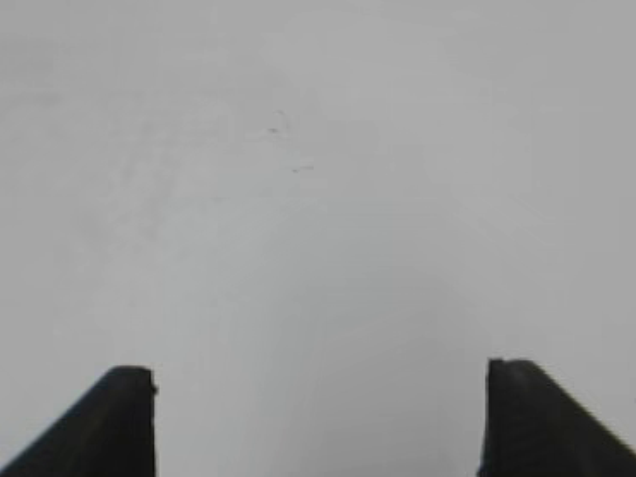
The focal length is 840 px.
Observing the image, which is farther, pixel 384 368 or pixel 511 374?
pixel 384 368

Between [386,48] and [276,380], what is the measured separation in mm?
239

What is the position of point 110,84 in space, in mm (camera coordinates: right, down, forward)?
(-121, -90, 496)

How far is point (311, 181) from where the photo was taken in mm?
457

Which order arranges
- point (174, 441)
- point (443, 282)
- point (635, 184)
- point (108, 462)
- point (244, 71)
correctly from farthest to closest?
point (244, 71)
point (635, 184)
point (443, 282)
point (174, 441)
point (108, 462)

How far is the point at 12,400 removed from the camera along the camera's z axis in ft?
1.225

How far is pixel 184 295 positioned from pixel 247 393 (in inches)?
2.43

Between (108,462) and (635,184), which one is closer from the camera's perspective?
(108,462)

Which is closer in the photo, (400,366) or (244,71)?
(400,366)

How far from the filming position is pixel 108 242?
428mm

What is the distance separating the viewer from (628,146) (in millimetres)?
481

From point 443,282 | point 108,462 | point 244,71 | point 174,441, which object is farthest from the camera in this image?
point 244,71

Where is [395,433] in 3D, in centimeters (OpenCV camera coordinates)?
(3.4, 8.6, 37.0)

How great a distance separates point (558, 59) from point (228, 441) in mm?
317

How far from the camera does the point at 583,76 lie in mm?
515

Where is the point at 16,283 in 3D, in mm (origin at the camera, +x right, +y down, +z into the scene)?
(-146, 22, 411)

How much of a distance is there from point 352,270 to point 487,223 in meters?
0.079

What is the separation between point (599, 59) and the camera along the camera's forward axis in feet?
1.722

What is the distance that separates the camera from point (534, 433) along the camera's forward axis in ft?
0.317

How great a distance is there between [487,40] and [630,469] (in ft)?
1.559

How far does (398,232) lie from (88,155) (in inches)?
6.86

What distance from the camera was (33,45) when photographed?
1.689ft

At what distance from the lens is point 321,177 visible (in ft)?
1.506
